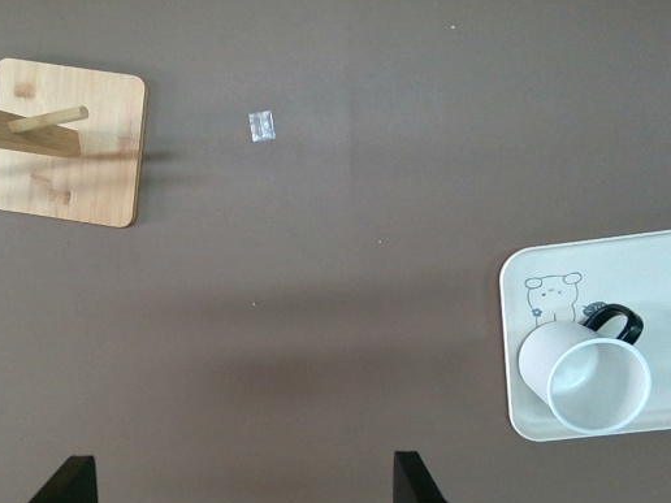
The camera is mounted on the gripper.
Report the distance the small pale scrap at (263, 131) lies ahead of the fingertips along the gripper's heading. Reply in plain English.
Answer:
Something like 37.8 centimeters.
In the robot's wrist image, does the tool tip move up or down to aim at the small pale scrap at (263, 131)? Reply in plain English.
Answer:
Nudge it up.
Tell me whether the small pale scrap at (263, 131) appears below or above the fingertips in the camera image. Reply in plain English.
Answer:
The small pale scrap at (263, 131) appears above the fingertips in the camera image.
